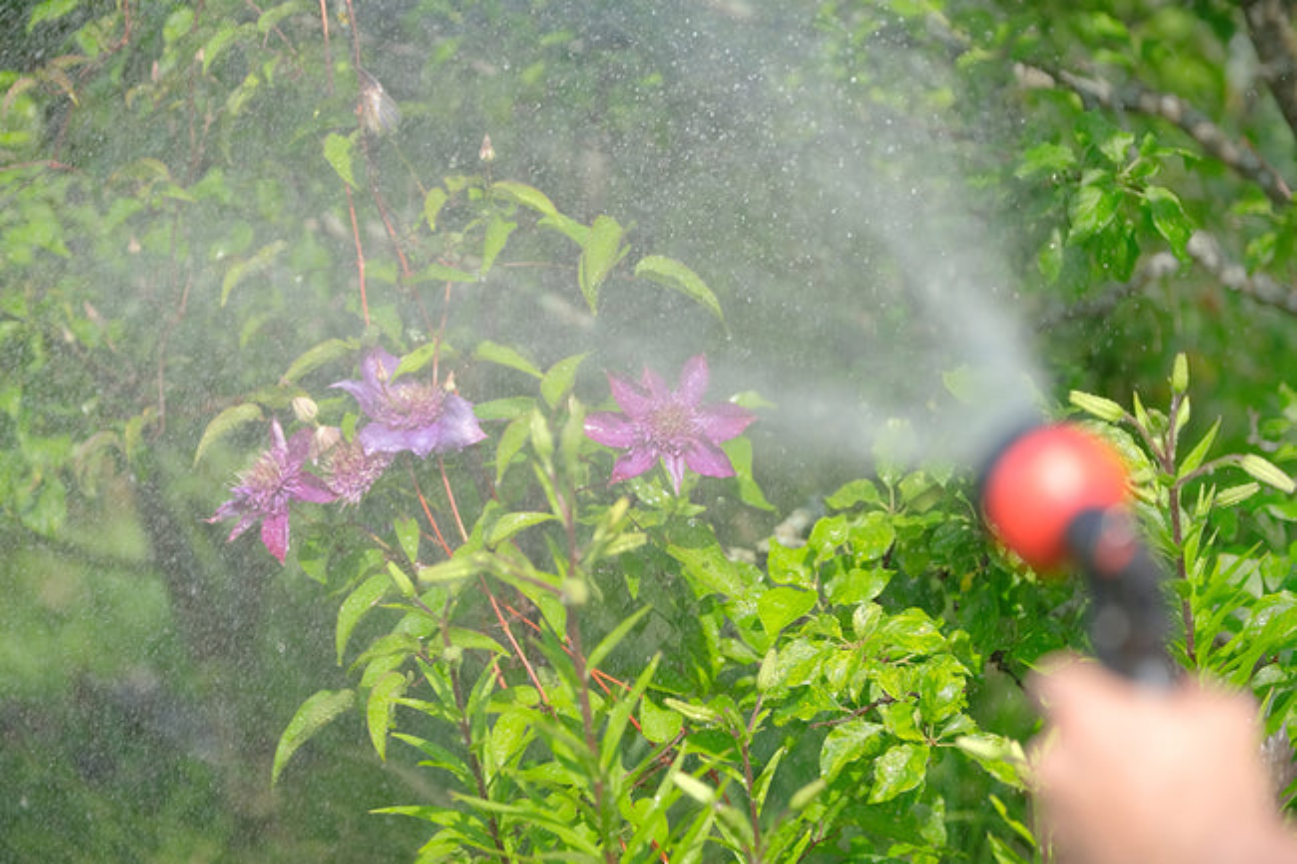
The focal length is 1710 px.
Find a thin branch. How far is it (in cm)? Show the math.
Position in the image: (1172, 114)
Edge pixels: (1018, 64), (1292, 192)
Apparent size = sqrt((1292 - 1018)^2 + (192 - 64)^2) = 302 px
True size ≈ 26.3 cm
Depth = focal length * true size / apparent size = 1710 * 26.3 / 302 = 148.9 cm
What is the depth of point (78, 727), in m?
1.39
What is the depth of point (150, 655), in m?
1.36
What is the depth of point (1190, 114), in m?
1.49
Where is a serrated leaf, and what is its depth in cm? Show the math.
Position in the image: (599, 258)
Edge pixels: (591, 314), (611, 218)
Apparent size = sqrt((611 - 591)^2 + (314 - 218)^2) = 98 px
True size ≈ 6.2 cm
Depth = focal length * true size / apparent size = 1710 * 6.2 / 98 = 108.2 cm
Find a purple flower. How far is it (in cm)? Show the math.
Position in the image: (667, 426)
Edge pixels: (585, 424), (745, 428)
Apparent size = sqrt((745 - 585)^2 + (428 - 424)^2) = 160 px
True size ≈ 10.1 cm
Depth = focal length * true size / apparent size = 1710 * 10.1 / 160 = 107.9 cm
